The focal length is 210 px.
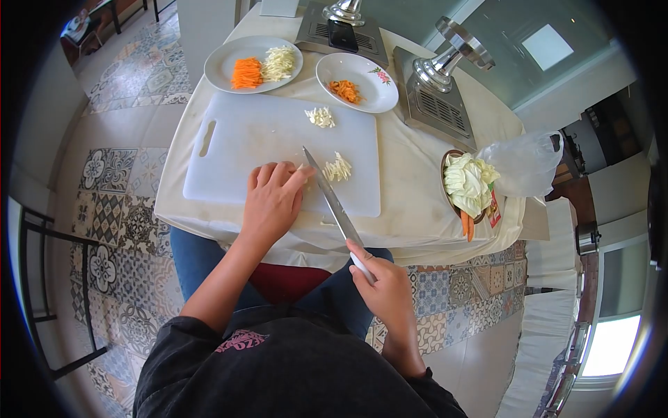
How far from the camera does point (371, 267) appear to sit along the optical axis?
0.30 m

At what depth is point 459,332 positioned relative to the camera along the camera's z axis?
1.29m

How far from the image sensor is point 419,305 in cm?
121.6

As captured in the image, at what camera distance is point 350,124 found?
40.6 centimetres

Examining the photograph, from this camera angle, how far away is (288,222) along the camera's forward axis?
0.31 meters

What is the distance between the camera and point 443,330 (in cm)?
123.8

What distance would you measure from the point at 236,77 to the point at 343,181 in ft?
1.00

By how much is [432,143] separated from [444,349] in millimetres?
1492

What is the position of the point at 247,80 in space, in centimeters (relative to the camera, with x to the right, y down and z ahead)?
(-17.7, -26.4, 33.3)

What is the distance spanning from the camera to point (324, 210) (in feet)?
1.18

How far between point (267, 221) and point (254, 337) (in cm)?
16.0

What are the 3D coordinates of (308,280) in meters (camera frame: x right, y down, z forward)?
(-0.093, 0.212, 0.669)

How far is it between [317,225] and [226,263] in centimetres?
16.4

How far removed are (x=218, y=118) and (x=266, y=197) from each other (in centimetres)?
19.5

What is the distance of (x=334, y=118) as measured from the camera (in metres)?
0.40

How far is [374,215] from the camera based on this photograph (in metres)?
0.39

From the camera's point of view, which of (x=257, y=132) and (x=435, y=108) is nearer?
(x=257, y=132)

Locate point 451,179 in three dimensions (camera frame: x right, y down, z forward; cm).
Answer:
(24.1, -7.4, 40.3)

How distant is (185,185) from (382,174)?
14.34 inches

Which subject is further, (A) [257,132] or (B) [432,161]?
(B) [432,161]
